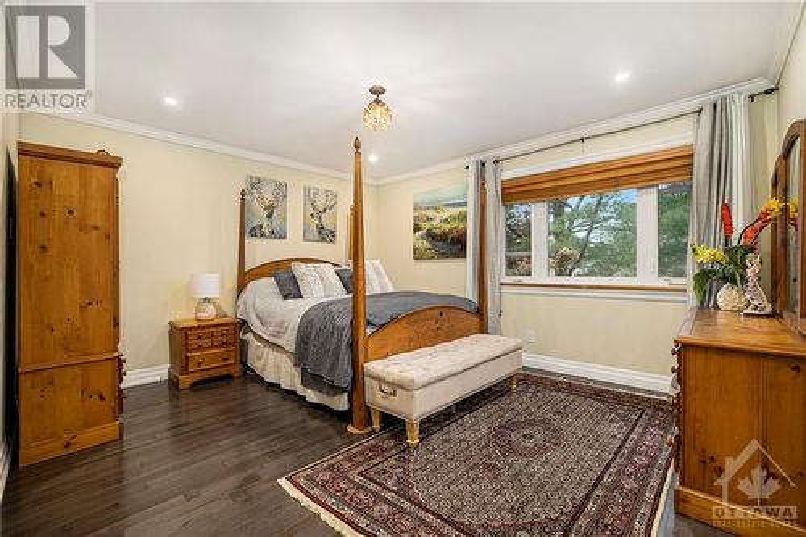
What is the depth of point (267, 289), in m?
3.877
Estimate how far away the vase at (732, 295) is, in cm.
229.3
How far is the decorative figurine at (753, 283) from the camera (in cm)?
208.0
